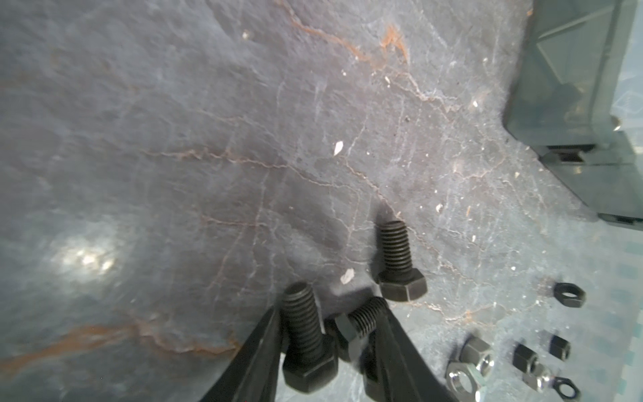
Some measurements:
Operator: Work out how far the tabletop @ [208, 139] is from the camera's viewpoint. [cm] A rough figure will do. Don't use digits.
Robot: eight centimetres
Operator: Say the depth of the spot at [555, 317]. [cm] A rough figure will do. Don't use digits.
Robot: twenty-five centimetres
Operator: Estimate how far from the lens the screws @ [401, 265] is. [cm] A rough figure will do. Don't use digits.
Robot: eleven centimetres
Operator: The spot at [242, 378] is how far from the camera (cm)? A rough figure will do. Don't use digits.
Robot: six centimetres
